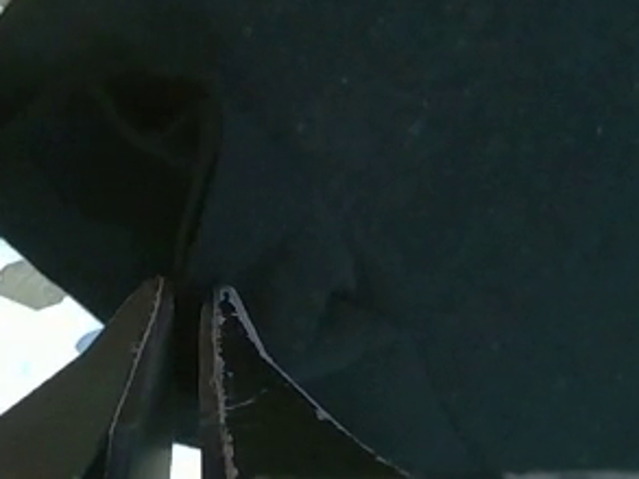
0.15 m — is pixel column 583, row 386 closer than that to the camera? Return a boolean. False
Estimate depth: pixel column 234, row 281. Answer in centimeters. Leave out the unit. 20.2
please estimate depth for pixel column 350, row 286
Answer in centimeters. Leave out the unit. 22.9
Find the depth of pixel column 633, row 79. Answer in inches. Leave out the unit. 9.3
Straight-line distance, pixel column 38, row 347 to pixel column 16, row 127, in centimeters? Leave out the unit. 5.9
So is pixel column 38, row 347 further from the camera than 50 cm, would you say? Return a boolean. False
